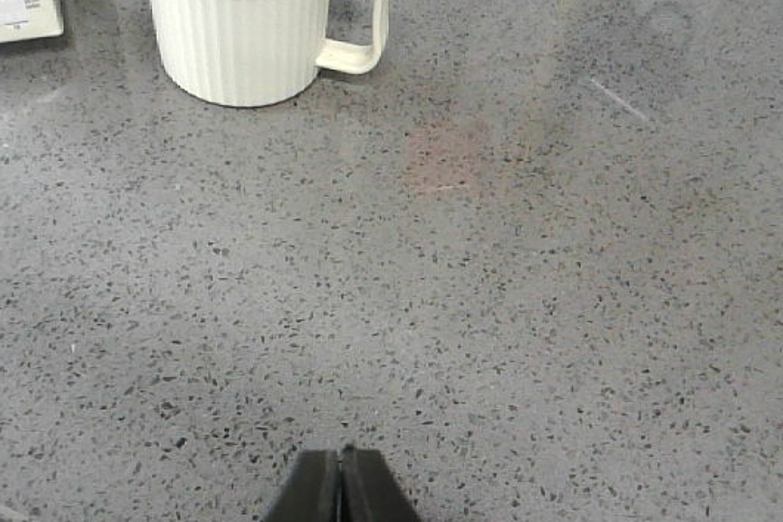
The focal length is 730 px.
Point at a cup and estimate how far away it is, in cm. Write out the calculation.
Location: (238, 48)
Edges: (160, 48), (383, 48)
Span in the image = 383 - 160 = 223 px
Physical span ≈ 9.7 cm
Distance = focal length × physical span / span in the image = 730 × 9.7 / 223 = 31.8 cm
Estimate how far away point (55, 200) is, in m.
0.286
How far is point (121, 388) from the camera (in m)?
0.242
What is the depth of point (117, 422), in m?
0.235
